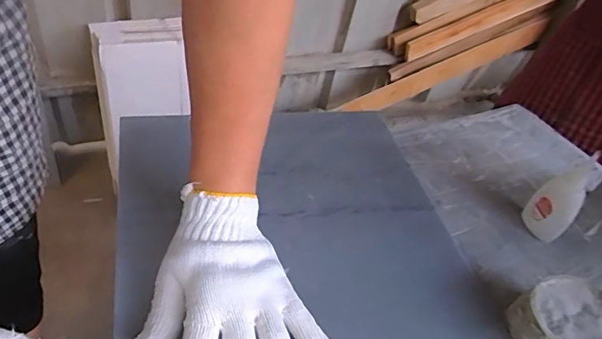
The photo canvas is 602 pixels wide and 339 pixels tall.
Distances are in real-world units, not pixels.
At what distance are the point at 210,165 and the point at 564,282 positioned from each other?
0.992ft

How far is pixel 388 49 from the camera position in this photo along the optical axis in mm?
1503

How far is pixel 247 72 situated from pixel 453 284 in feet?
0.847

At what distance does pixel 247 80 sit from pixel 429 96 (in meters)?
1.594

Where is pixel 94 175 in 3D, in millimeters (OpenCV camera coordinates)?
(-546, 15, 1177)

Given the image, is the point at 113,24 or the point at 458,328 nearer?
the point at 458,328

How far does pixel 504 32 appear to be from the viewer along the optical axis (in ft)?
5.235

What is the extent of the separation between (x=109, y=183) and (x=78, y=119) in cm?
19.1

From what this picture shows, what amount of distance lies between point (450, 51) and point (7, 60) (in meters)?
1.408

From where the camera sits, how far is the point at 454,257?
444 millimetres

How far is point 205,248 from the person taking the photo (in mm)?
332

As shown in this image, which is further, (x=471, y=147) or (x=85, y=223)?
(x=85, y=223)

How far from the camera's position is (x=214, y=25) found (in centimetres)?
29.6

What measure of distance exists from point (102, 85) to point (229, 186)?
2.826ft

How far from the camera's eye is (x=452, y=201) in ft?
1.666

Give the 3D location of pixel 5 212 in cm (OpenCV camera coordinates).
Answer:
(-32.0, 4.6, 46.7)

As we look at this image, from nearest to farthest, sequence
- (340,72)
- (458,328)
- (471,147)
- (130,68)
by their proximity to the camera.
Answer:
(458,328), (471,147), (130,68), (340,72)

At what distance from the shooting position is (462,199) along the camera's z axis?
51.4 centimetres

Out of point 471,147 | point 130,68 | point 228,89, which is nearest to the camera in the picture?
point 228,89

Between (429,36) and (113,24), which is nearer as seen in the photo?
(113,24)

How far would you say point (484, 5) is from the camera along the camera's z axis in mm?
1543

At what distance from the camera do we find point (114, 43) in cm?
105.1

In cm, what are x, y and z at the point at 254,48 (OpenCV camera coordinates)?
(-3.2, -7.8, 30.7)
